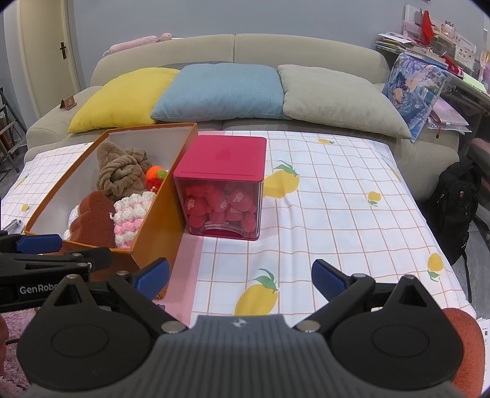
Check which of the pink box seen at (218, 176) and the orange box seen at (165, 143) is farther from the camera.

The orange box.

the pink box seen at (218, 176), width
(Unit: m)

Roughly 0.116 metres.

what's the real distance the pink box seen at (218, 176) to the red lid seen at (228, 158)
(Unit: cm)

Roughly 4.1 centimetres.

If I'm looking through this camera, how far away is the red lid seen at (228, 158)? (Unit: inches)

Roughly 12.3 inches.

